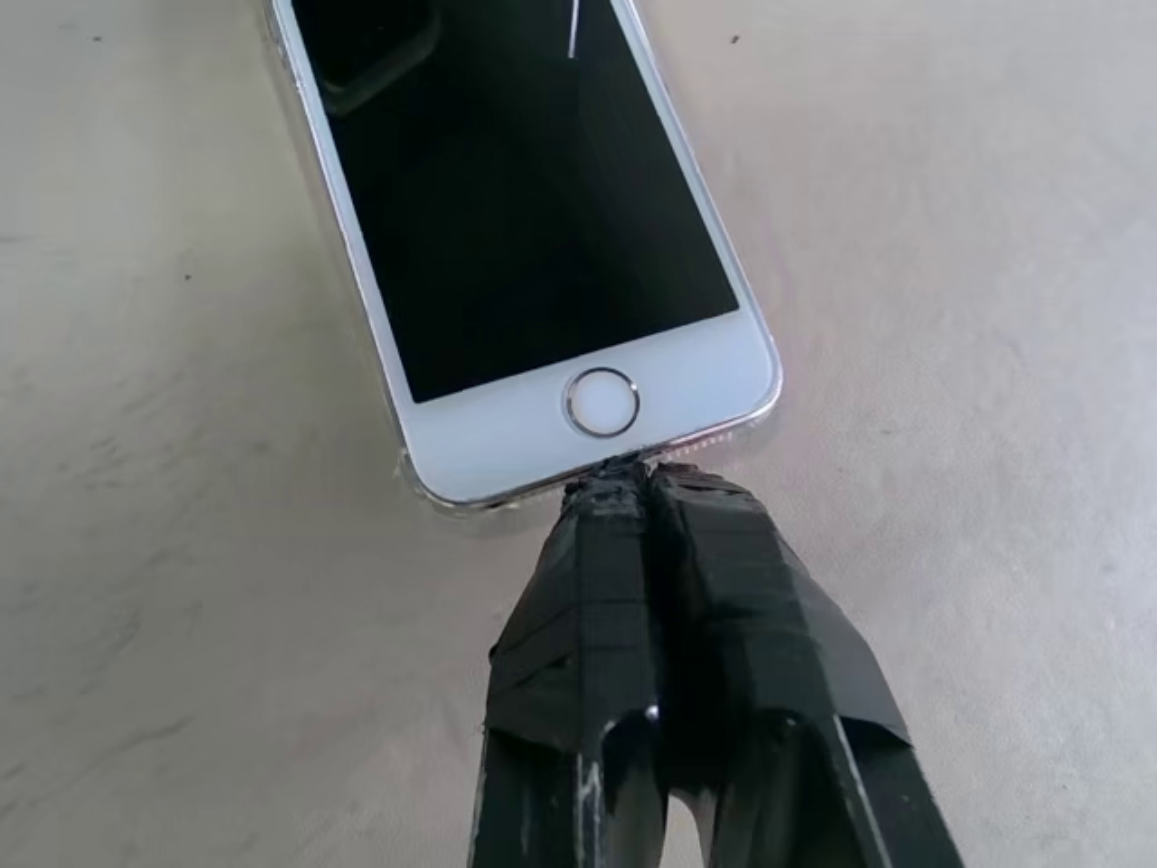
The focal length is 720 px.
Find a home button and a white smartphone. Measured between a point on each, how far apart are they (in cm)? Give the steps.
Home button: pixel (604, 405), depth ≈ 10.8 cm
White smartphone: pixel (564, 320), depth ≈ 11.0 cm
Offset in the image plane ≈ 1.4 cm
Depth offset = 11.0 − 10.8 = 0.2 cm
Total distance = √(offset in the image plane² + depth offset²) = √(1.4² + 0.2²) = 1.4 cm
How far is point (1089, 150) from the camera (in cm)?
13.3
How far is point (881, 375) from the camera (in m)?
0.119
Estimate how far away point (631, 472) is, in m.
0.094
